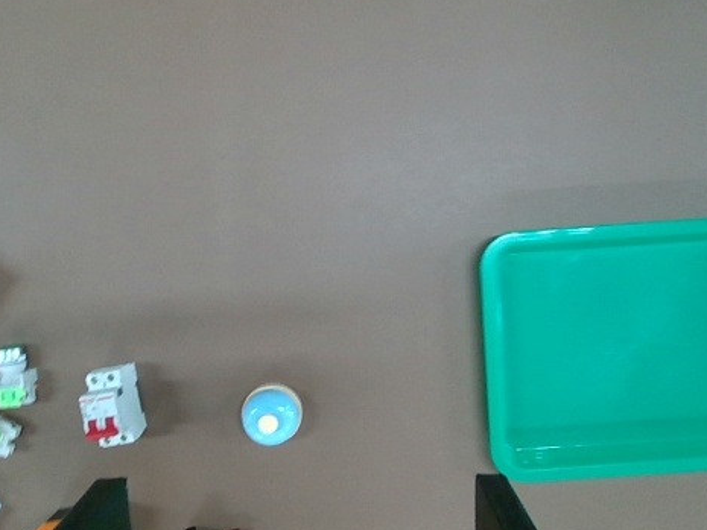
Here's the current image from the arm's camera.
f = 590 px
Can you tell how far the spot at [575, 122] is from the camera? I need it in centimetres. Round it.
63
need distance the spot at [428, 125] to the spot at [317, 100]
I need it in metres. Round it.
0.12
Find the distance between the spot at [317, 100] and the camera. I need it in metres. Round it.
0.62
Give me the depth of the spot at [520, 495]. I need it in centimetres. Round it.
65
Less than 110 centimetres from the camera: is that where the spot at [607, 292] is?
yep
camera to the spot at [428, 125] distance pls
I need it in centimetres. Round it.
62
